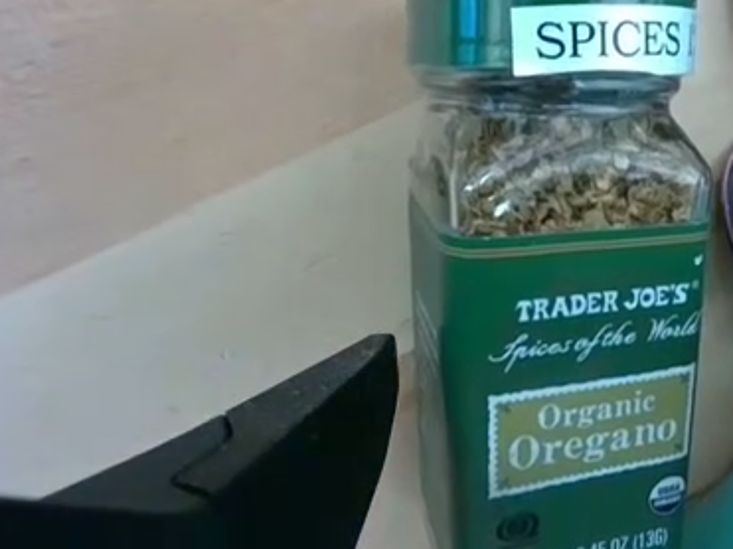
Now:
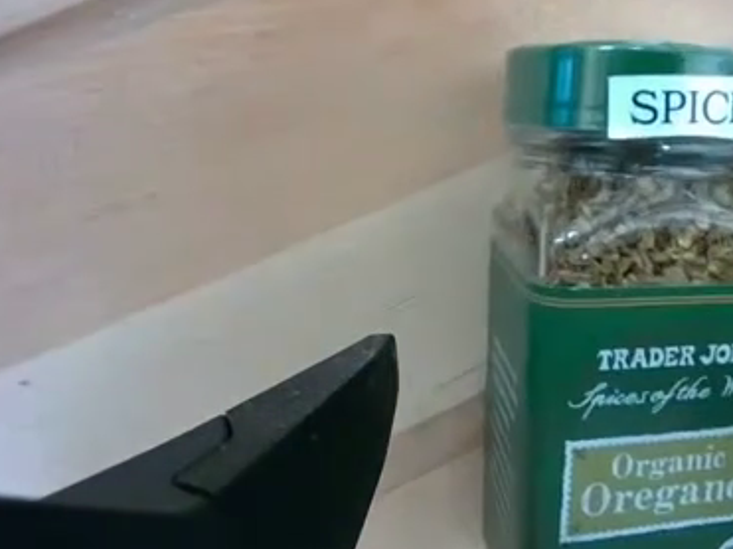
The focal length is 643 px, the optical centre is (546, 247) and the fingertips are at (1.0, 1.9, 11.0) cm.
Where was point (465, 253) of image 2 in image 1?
[384, 204]
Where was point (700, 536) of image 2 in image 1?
[632, 479]
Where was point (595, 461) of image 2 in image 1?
[521, 413]
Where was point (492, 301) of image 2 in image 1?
[413, 253]
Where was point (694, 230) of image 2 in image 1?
[613, 171]
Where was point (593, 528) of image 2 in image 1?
[523, 480]
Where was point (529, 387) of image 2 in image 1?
[445, 343]
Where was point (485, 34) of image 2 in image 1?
out of view
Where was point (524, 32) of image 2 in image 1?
out of view
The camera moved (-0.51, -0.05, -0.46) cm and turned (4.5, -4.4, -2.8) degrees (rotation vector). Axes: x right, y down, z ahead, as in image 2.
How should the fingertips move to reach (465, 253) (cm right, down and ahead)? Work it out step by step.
In image 1: (384, 204)
Lens distortion: small
With the camera's turn undone = (384, 204) rotated by (-4.5, 4.4, 2.8) degrees = (437, 248)
Parallax in x = 437 - 465 = -28 px
Pixels from centre = 437 - 546 = -109 px
Depth = (focal length * move right - pixels from centre * move ahead) / parallax = (643 * (-0.51) - (-109) * (-0.46)) / (-28) = (-327.93 - 50.14) / (-28) = -378.07 / (-28) = 13.5 cm
Right of the camera = (x - centre x) * depth / focal length = (465 - 546) * 13.5 / 643 = -1.7 cm
Down from the camera = (y - centre y) * depth / focal length = (253 - 247) * 13.5 / 643 = 0.1 cm
Offset = (right, down, depth) - fingertips = (-1.7, 0.1, 13.5) - (1.0, 1.9, 11.0) = (-2.7, -1.8, 2.5) cm
If I closed now, would that point be between the fingertips? no
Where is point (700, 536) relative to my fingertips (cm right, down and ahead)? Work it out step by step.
In image 1: (632, 479)
Lens distortion: small
With the camera's turn undone = (632, 479) rotated by (-4.5, 4.4, 2.8) degrees = (673, 547)
Parallax in x = 673 - 700 = -27 px
Pixels from centre = 673 - 546 = 127 px
Depth = (focal length * move right - pixels from centre * move ahead) / parallax = (643 * (-0.51) - 127 * (-0.46)) / (-27) = (-327.93 - (-58.42)) / (-27) = -269.51 / (-27) = 10.0 cm
Right of the camera = (x - centre x) * depth / focal length = (700 - 546) * 10.0 / 643 = 2.4 cm
Down from the camera = (y - centre y) * depth / focal length = (536 - 247) * 10.0 / 643 = 4.5 cm
Offset = (right, down, depth) - fingertips = (2.4, 4.5, 10.0) - (1.0, 1.9, 11.0) = (1.4, 2.6, -1.0) cm
If I closed now, would that point be between the fingertips? no
